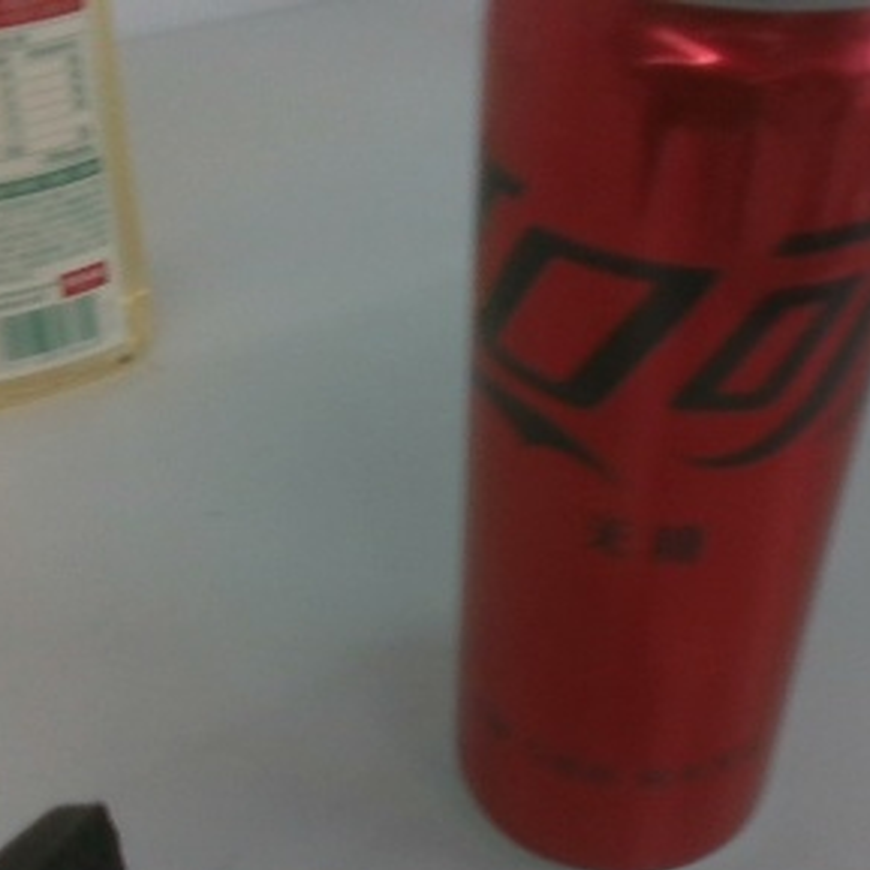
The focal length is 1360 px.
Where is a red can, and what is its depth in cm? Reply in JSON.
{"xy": [708, 130], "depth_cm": 14.6}
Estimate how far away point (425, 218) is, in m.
0.422
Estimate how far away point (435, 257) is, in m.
0.402
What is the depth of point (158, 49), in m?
0.527
